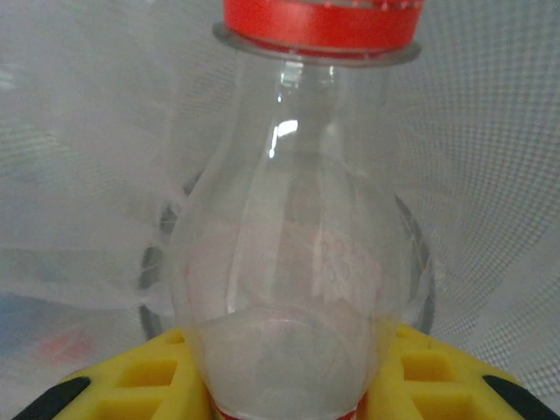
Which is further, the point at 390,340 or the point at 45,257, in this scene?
the point at 45,257

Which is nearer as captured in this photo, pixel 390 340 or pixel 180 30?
pixel 390 340

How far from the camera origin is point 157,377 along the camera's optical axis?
0.071 metres

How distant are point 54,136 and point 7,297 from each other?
0.132 m

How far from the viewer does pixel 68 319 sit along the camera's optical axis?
0.265 meters

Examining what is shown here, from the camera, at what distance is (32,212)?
0.889 feet

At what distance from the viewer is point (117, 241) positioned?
26.8 centimetres

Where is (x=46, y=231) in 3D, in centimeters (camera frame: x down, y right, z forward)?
(1.7, -18.7, 27.0)

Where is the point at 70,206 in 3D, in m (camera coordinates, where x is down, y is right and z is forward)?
(-0.003, -0.168, 0.271)

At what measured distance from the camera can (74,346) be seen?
0.263 m

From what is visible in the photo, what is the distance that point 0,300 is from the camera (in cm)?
26.6

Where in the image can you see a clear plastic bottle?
(289, 262)

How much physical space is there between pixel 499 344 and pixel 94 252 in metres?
0.323

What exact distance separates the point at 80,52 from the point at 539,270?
408mm

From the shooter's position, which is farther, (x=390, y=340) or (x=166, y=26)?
(x=166, y=26)

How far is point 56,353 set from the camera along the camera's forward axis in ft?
0.864

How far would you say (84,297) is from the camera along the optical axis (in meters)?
0.266
